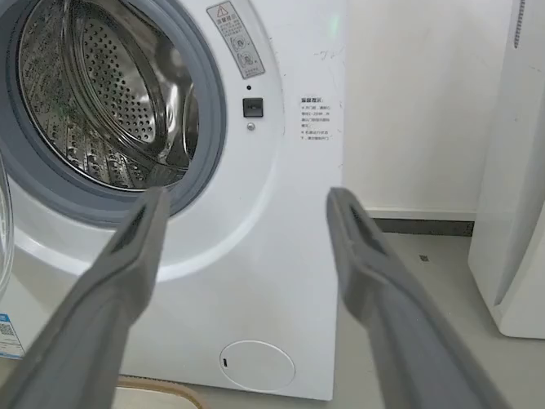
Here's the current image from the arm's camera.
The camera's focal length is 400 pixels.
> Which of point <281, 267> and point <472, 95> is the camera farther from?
Point <472, 95>
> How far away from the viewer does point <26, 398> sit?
Around 55 millimetres
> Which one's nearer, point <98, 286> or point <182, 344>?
Point <98, 286>
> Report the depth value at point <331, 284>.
Around 522 millimetres
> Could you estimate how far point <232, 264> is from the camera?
Around 526 millimetres
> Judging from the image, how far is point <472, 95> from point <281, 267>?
Around 620 millimetres
